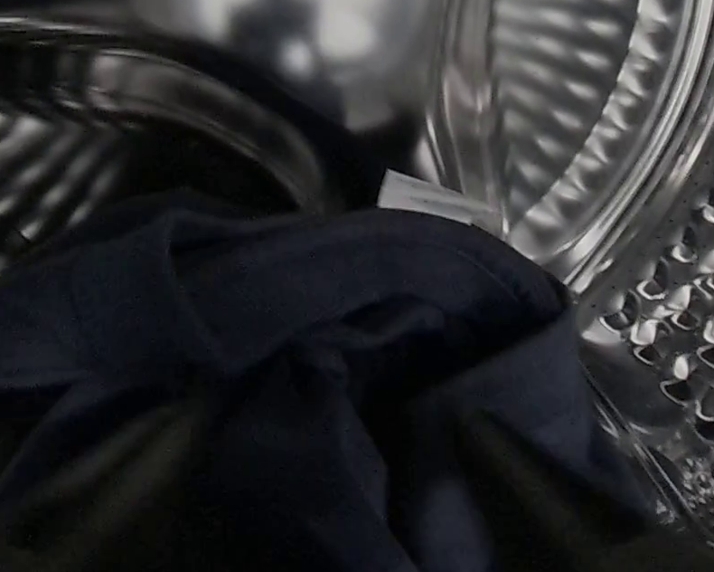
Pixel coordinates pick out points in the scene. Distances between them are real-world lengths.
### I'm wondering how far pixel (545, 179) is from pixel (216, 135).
17.1 centimeters

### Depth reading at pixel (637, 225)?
26.0 centimeters

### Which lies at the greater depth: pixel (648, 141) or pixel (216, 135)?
pixel (648, 141)

